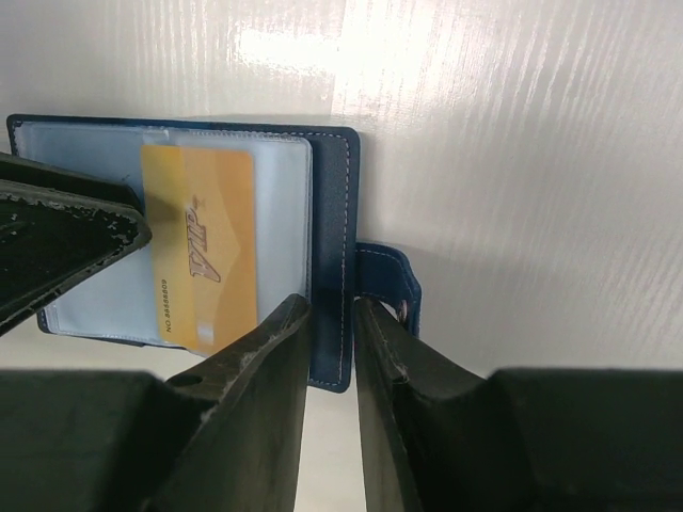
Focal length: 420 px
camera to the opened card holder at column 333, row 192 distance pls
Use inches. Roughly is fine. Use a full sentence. The opened card holder at column 333, row 192 sits 6 in from the camera.
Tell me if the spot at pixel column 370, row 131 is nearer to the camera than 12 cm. No
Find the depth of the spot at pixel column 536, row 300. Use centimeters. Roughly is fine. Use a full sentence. The range from the camera to the spot at pixel column 536, row 300 is 17 cm.
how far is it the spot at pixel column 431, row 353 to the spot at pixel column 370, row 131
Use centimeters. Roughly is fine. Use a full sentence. Going straight from the spot at pixel column 431, row 353 to the spot at pixel column 370, row 131 covers 10 cm.
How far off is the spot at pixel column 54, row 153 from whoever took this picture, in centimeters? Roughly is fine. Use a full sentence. The camera is separated from the spot at pixel column 54, row 153 by 17 cm.
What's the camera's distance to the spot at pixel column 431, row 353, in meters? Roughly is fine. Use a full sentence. The depth of the spot at pixel column 431, row 353 is 0.09 m.
